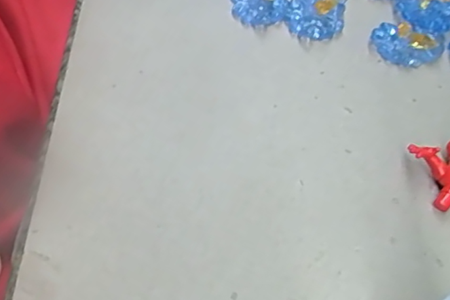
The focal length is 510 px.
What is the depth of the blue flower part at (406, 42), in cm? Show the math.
Edge pixels: (372, 31), (436, 59)
Real span ≈ 3.7 cm
Span in pixels = √((436 - 372)² + (59 - 31)²) = 70 px
Depth = focal length × real span / span in pixels = 510 × 3.7 / 70 = 27.0 cm
